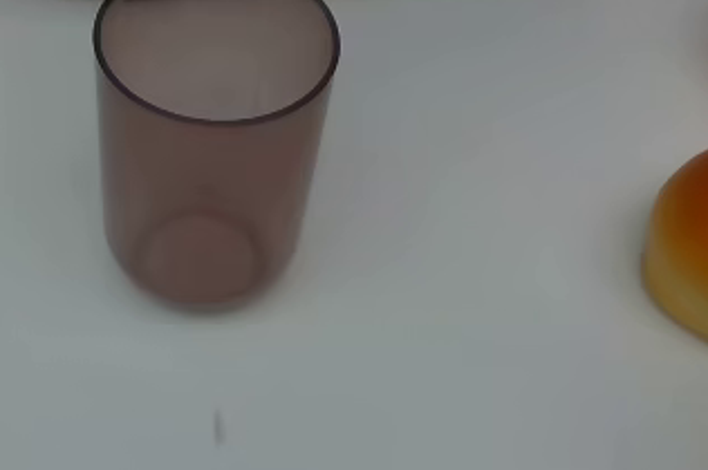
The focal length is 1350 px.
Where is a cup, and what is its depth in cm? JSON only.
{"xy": [213, 126], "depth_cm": 35.1}
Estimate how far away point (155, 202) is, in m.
0.387
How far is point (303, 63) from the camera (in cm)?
38.3
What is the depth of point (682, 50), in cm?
52.0
